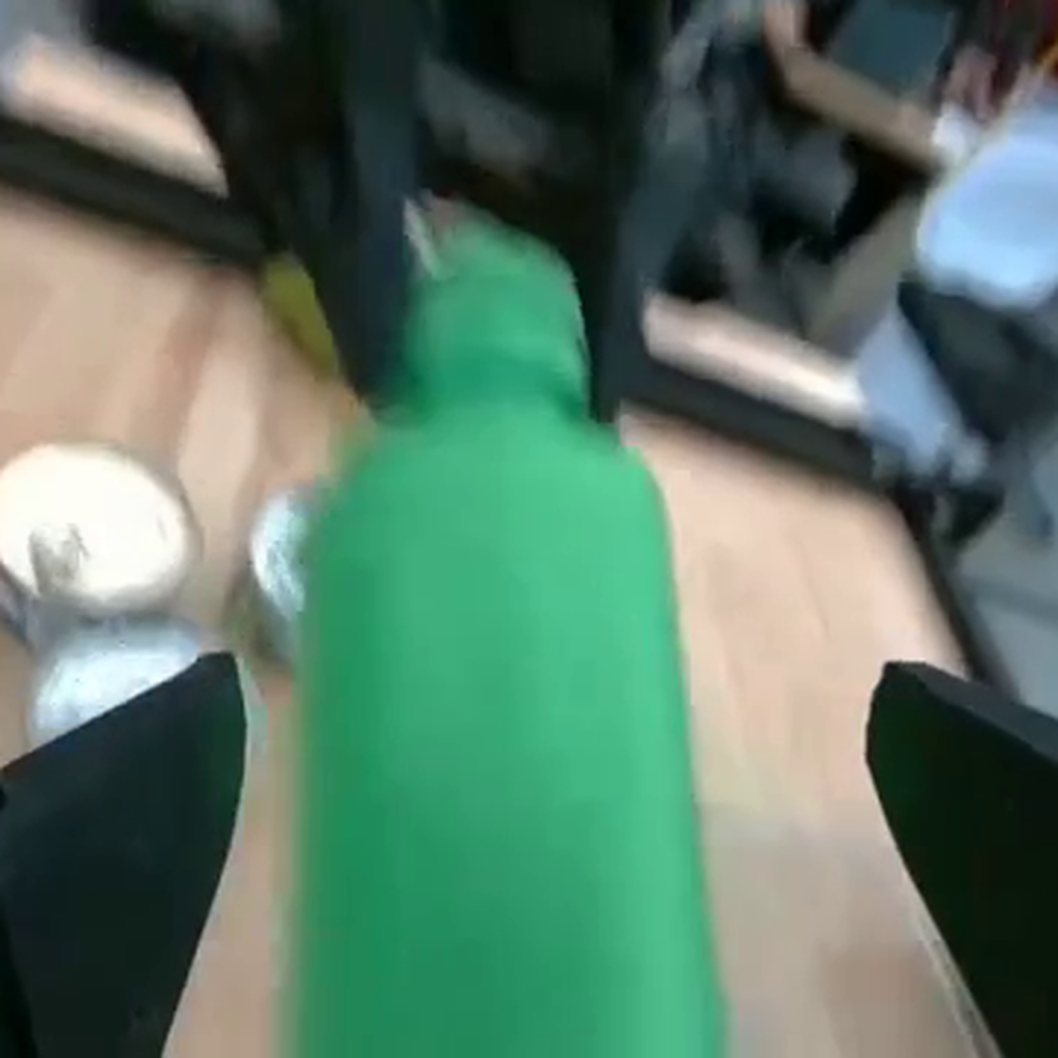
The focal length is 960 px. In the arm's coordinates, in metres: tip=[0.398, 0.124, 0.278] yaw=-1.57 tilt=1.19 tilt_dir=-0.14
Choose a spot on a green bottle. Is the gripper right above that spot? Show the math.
Green bottle: pixel (504, 915)
Where the gripper would land: (460, 825)
Error right in the picture ≈ 0.007 m
Error up in the picture ≈ -0.010 m
Picture right, in the arm's axes = (cos(yaw), sin(yaw)) = (cos(-1.57), sin(-1.57)) = (0.001, -1.000)
Picture up, in the arm's axes = (-sin(yaw), cos(yaw)) = (1.000, 0.001)
Move = error right × picture right + error up × picture up = 0.007 × (0.001, -1.000) + (-0.010) × (1.000, 0.001) = (-0.010, -0.007) m
New position = tip + move = (0.398, 0.124) + (-0.010, -0.007) = (0.388, 0.117) m
Distance to move = √((-0.010)² + (-0.007)²) = 0.012 m
Lined up (within 0.02 m)? 0.012 < 0.02, so yes
